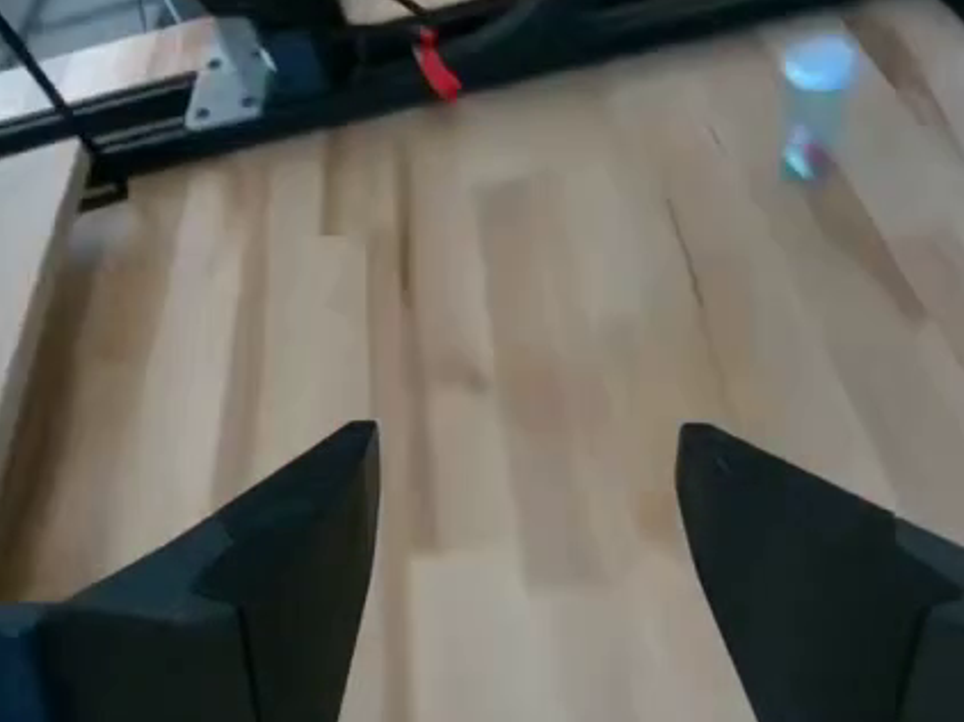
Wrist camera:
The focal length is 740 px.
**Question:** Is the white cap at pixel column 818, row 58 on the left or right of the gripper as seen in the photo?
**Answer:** Pretty sure it's right.

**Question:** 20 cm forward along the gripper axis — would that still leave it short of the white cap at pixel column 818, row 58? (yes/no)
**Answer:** yes

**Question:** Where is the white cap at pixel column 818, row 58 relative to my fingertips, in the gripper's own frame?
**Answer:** It's 14.9 cm right, 5.5 cm up and 25.6 cm forward.

